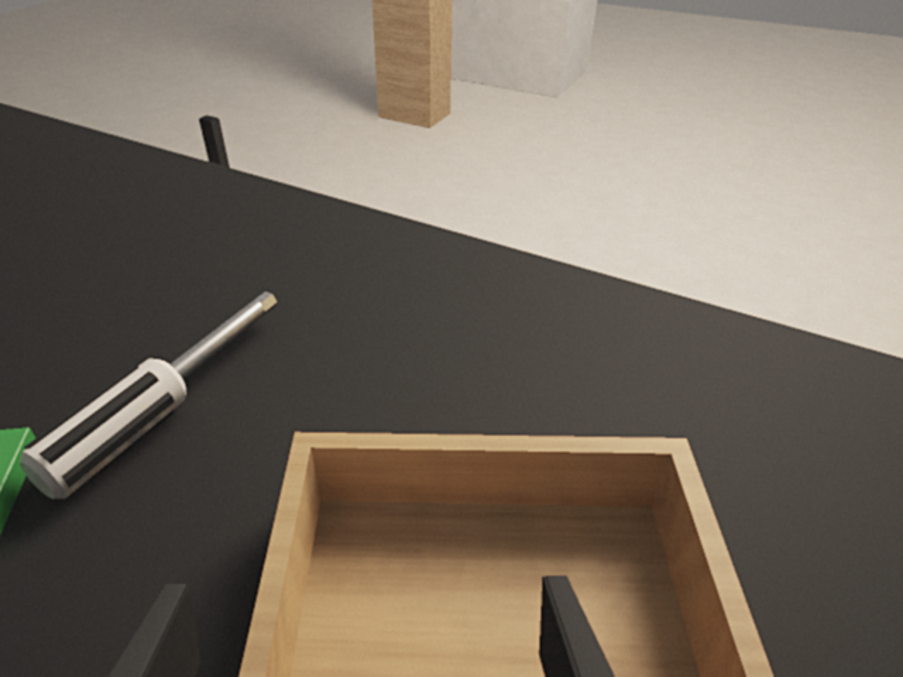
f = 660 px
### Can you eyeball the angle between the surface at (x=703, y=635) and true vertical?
0 degrees

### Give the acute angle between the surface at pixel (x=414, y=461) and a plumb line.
0 degrees

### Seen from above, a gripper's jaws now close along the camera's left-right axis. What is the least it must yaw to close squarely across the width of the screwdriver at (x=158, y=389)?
29 degrees

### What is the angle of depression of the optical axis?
40 degrees

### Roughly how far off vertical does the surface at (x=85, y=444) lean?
37 degrees

